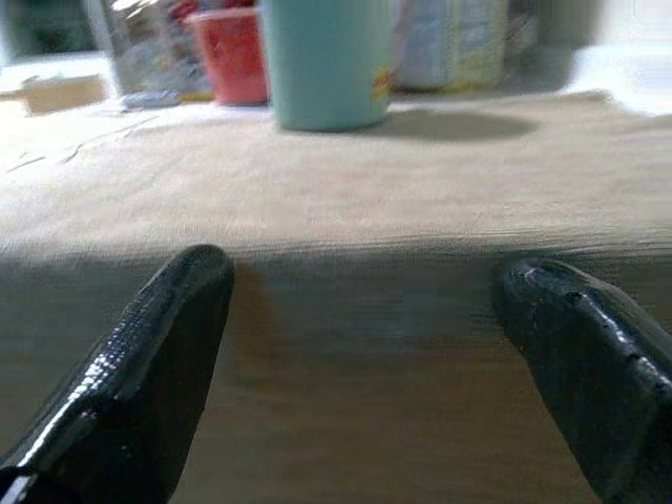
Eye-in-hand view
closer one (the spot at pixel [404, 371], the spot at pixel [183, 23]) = the spot at pixel [404, 371]
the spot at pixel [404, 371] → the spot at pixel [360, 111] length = 6.9 inches
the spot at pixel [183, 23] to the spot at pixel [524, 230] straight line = 19.1 inches
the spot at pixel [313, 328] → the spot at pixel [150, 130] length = 9.7 inches
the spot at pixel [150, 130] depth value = 11.6 inches
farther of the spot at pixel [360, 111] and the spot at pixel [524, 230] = the spot at pixel [360, 111]
